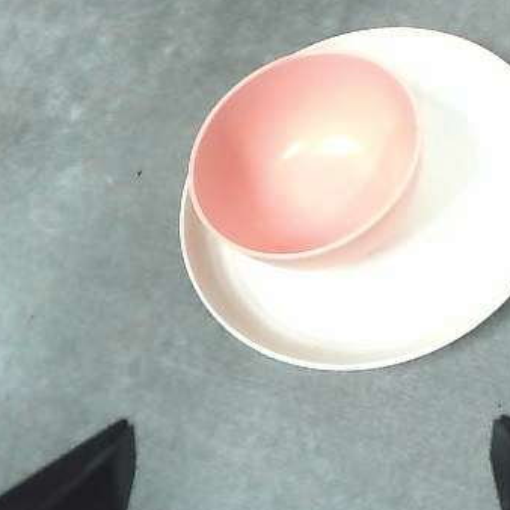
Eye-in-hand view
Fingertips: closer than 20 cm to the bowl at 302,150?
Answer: No.
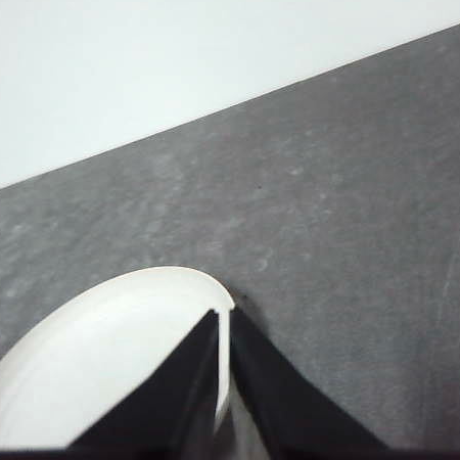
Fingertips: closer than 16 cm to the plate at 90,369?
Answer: No.
